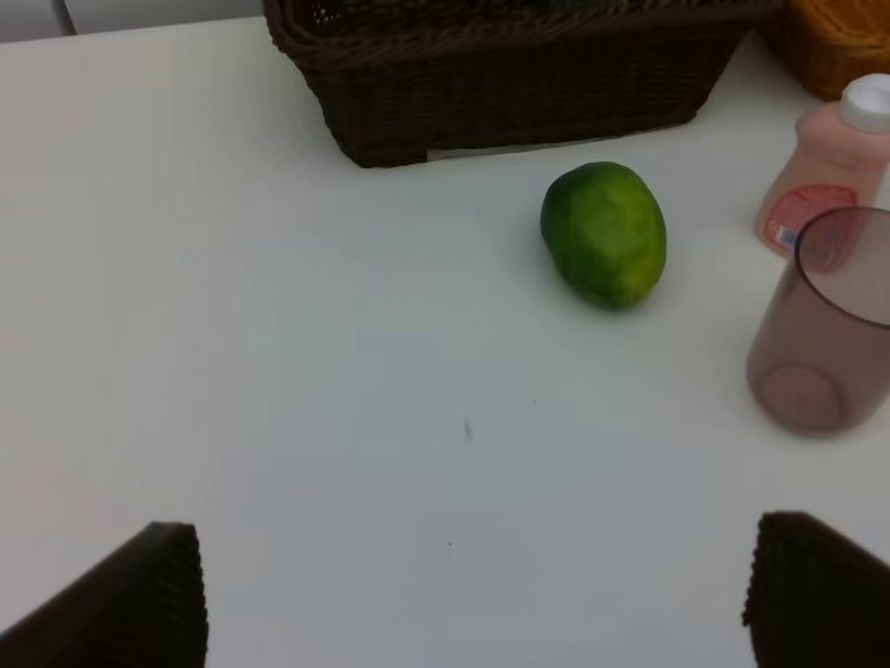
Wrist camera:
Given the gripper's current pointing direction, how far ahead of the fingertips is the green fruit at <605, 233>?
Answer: Around 32.3 cm to go.
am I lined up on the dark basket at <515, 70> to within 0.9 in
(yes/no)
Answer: No.
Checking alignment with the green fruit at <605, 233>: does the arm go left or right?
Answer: Right, as far as I can tell.
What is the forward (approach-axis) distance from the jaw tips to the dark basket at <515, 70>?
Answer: Roughly 40.0 cm ahead of the tips.
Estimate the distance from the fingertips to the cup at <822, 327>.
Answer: About 28.8 cm straight-line.
